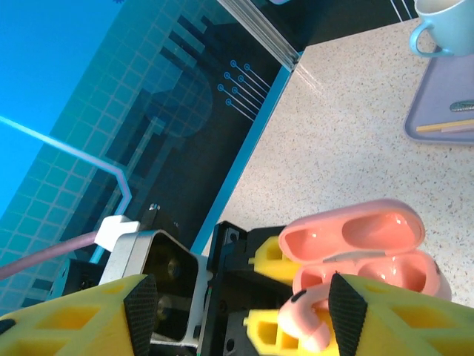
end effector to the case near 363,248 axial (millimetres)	26
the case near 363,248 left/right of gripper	right
